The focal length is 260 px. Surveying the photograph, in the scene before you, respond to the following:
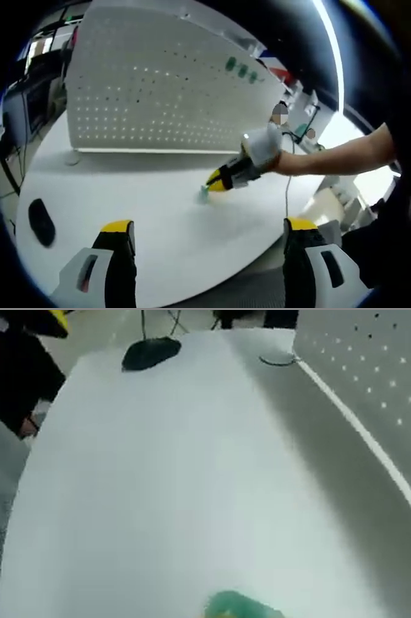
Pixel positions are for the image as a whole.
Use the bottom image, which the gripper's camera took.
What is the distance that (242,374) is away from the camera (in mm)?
344

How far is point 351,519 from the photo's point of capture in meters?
0.177

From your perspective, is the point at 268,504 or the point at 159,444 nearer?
the point at 268,504

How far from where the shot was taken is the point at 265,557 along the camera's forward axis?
0.537ft

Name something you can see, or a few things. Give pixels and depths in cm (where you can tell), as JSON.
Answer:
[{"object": "white tabletop", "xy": [148, 503], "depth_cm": 20.3}, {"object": "small translucent green hook assembly", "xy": [237, 608]}]

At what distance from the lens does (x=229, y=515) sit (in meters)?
0.190

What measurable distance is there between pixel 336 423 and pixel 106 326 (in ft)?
11.558

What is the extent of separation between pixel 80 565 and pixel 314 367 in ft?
1.159

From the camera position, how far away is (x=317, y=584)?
14.6 cm

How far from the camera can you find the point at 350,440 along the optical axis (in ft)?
0.787

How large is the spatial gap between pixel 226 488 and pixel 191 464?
0.134ft

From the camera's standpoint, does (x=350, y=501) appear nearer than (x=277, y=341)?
Yes

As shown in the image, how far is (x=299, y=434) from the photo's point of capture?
0.249 meters

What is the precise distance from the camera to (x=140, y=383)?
34.6cm

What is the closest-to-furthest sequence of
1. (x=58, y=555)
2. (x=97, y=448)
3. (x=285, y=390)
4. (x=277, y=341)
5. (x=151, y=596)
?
(x=151, y=596) → (x=58, y=555) → (x=97, y=448) → (x=285, y=390) → (x=277, y=341)

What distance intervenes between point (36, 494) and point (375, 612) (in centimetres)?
30.9

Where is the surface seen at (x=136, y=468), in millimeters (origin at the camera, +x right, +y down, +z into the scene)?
(-62, 3, 231)

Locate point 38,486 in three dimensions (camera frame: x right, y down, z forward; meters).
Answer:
(-0.175, 0.016, 0.230)
